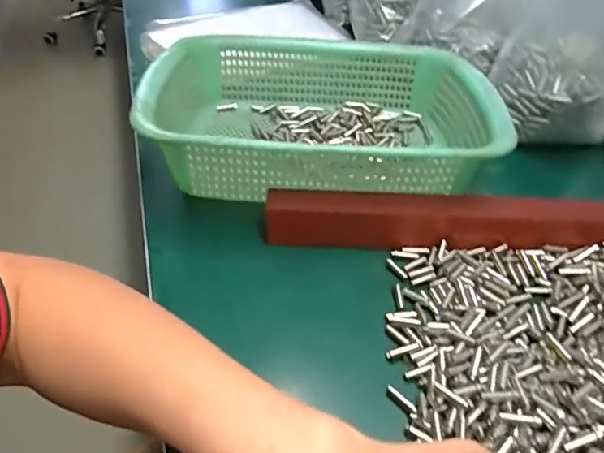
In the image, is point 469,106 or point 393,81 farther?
point 393,81

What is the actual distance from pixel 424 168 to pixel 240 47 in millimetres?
258

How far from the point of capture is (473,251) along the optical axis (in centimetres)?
37.2

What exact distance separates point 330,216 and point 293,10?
18.65 inches

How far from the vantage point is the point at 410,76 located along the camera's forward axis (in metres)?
0.508

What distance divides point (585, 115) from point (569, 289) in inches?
7.97

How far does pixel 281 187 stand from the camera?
375mm

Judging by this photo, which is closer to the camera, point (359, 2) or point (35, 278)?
point (35, 278)

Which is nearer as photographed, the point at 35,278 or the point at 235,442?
the point at 235,442

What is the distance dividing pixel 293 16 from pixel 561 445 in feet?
2.136

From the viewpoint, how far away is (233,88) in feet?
1.706

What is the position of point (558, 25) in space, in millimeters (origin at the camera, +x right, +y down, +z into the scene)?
(245, -191, 450)

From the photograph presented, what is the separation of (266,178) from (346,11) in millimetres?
450

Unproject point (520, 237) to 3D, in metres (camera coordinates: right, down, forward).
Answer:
(0.173, 0.009, 0.373)

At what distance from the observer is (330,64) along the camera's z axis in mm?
508

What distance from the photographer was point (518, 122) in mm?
471

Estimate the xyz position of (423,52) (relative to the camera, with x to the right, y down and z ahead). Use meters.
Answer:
(0.127, -0.182, 0.495)

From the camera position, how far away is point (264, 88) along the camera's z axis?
0.521 metres

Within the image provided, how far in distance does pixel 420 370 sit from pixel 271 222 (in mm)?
148

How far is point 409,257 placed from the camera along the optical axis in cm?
37.0

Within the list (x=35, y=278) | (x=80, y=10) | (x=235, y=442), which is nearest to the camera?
(x=235, y=442)

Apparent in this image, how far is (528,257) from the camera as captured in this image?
0.367m

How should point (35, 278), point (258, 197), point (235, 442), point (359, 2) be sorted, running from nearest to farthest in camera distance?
point (235, 442) → point (35, 278) → point (258, 197) → point (359, 2)
